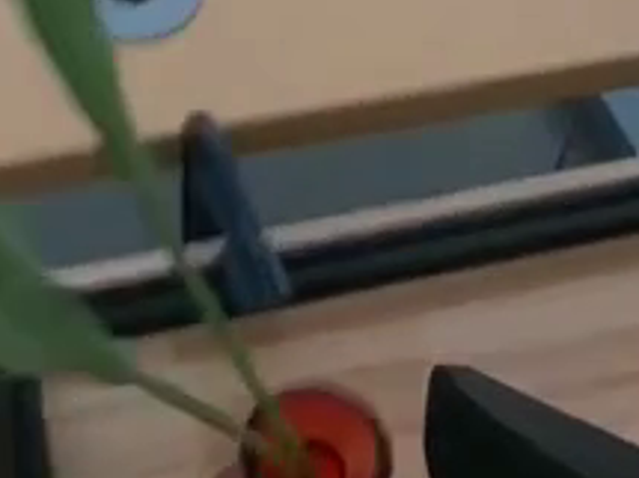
Query: How far away does point column 512, row 417 sit from the point where this was shot?
Result: about 9.6 cm
Query: Point column 530, row 37 is further than point column 227, row 307 by how much?
Result: about 10.7 cm
Query: Tell me how far into the scene point column 304, row 203 sits, measured from the camera.
Result: about 47.0 cm
Query: Estimate the camera's range to point column 584, row 218.
Result: about 45.2 cm
Query: Say the depth of point column 167, row 114.
Result: about 46.3 cm
Query: What's the camera depth reading for point column 628, row 387?
Result: about 42.1 cm
